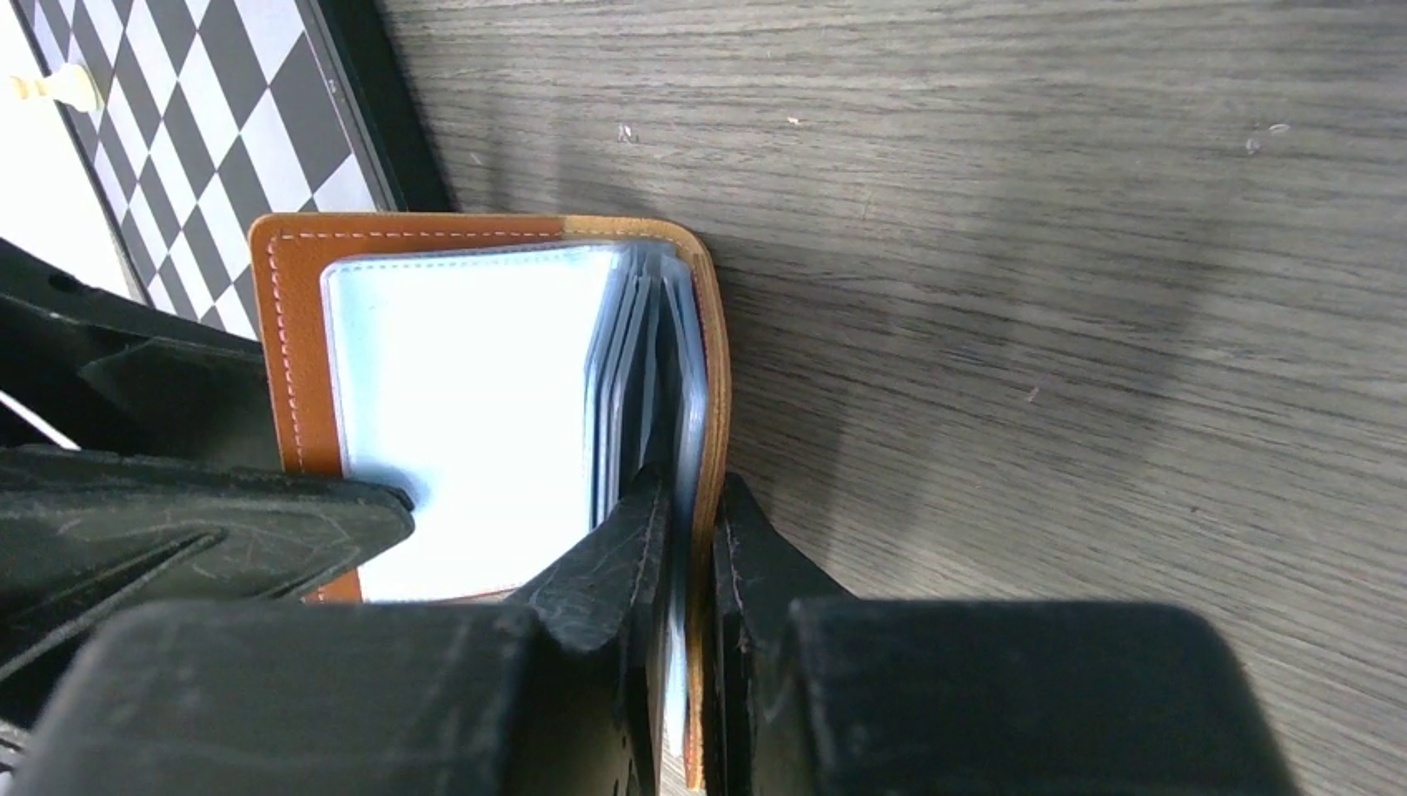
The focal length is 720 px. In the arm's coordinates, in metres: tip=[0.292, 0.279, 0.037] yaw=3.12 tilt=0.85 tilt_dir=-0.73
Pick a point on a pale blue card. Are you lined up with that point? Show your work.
Pale blue card: pixel (455, 417)
Going straight down, the gripper lands at: (761, 445)
Gap right in the image ≈ -0.041 m
Gap up in the image ≈ 0.012 m
Image right, in the arm's axes = (cos(yaw), sin(yaw)) = (cos(3.12), sin(3.12)) = (-1.000, 0.022)
Image up, in the arm's axes = (-sin(yaw), cos(yaw)) = (-0.022, -1.000)
Move = gap right × image right + gap up × image up = -0.041 × (-1.000, 0.022) + 0.012 × (-0.022, -1.000) = (0.041, -0.013) m
Goal = tip + move = (0.292, 0.279) + (0.041, -0.013) = (0.333, 0.266) m
Length of the move = √(0.041² + (-0.013)²) = 0.043 m
Lined up (within 0.02 m)? 0.043 ≥ 0.02, so no
